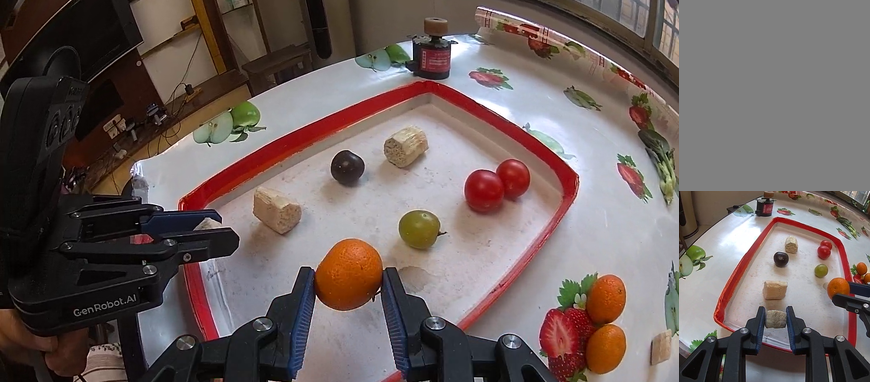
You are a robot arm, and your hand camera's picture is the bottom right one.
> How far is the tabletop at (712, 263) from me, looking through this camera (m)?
0.187
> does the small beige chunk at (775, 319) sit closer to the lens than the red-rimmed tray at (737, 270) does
yep
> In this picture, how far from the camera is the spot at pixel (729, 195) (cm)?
103.2
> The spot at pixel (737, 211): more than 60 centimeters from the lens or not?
nope
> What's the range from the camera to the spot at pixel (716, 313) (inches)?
4.6
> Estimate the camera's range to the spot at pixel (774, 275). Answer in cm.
19.4
